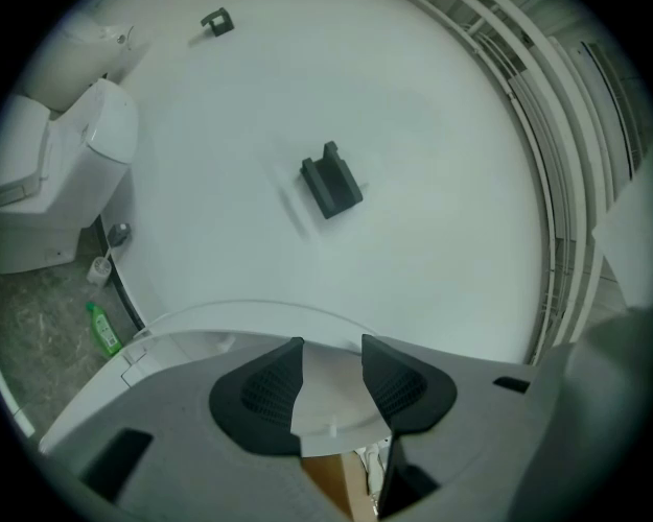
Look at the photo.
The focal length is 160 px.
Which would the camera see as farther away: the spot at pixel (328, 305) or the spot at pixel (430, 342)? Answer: The spot at pixel (430, 342).
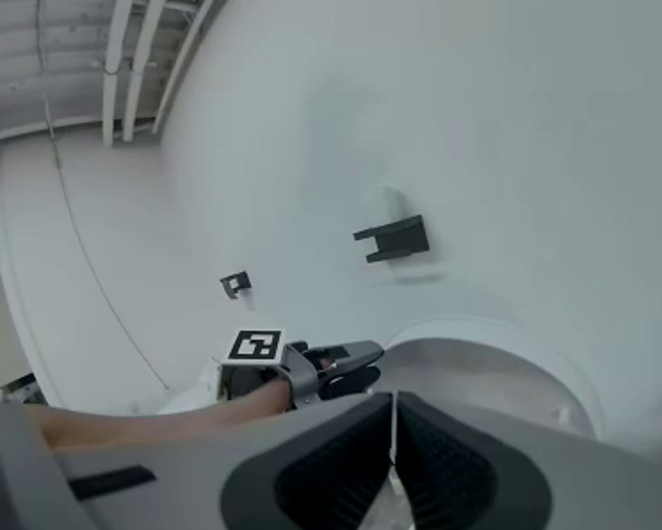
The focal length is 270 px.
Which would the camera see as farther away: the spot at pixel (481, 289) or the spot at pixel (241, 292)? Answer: The spot at pixel (241, 292).
